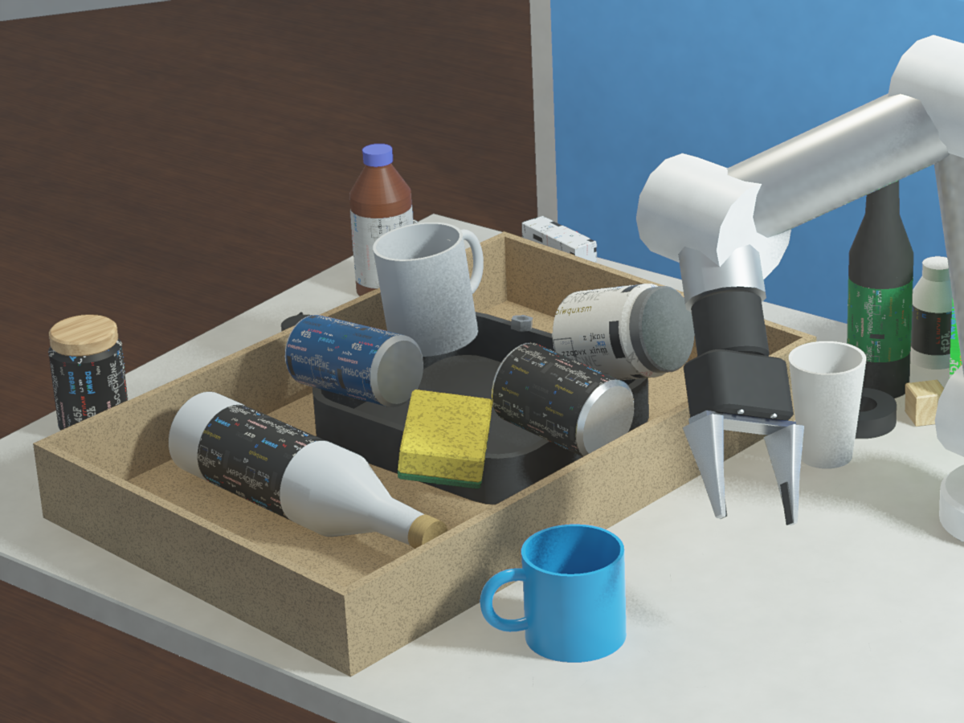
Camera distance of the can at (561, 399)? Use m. 2.20 metres
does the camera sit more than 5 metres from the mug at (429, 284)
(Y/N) N
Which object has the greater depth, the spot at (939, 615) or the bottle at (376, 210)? The bottle at (376, 210)
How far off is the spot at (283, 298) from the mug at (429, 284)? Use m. 0.34 metres
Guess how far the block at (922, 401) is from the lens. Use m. 2.34 metres
